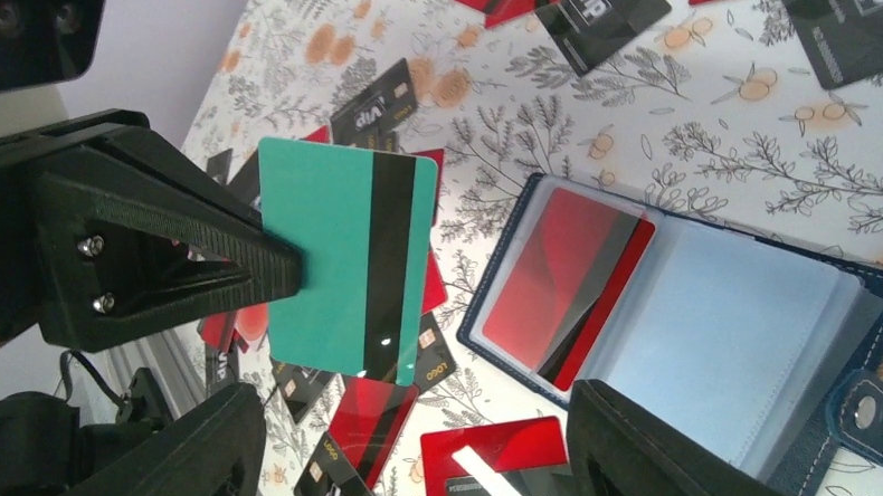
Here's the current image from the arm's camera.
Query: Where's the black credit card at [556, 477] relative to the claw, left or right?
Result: right
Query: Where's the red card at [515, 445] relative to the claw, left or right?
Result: right
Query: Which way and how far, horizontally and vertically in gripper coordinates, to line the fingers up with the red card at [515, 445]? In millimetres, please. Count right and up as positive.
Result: (47, -124)
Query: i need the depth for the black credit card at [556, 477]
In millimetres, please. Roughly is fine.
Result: 221
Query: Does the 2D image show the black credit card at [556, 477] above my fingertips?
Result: no
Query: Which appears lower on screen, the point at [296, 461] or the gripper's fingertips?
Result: the point at [296, 461]
